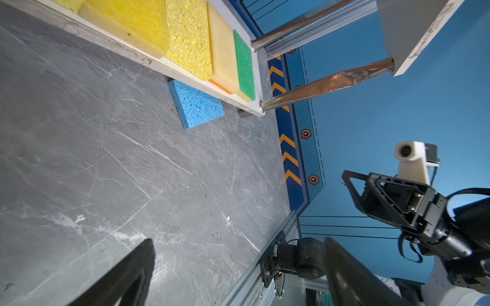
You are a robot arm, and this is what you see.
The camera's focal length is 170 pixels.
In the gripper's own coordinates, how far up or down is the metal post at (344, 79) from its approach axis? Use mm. Go 52 millimeters up.
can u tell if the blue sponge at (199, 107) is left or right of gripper Confirmed: left.
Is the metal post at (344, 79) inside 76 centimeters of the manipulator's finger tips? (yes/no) Yes
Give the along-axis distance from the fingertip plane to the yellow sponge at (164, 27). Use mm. Close to 155 millimeters.
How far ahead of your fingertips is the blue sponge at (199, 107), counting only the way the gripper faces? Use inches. Around 10.1 inches forward.
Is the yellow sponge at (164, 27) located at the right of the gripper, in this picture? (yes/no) No
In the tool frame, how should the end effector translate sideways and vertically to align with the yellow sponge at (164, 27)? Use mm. You'd move 75 millimeters left and 115 millimeters up.
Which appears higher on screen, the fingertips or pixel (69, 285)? In the shot, the fingertips appear higher than pixel (69, 285).
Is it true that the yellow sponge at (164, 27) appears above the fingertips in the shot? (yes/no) Yes.
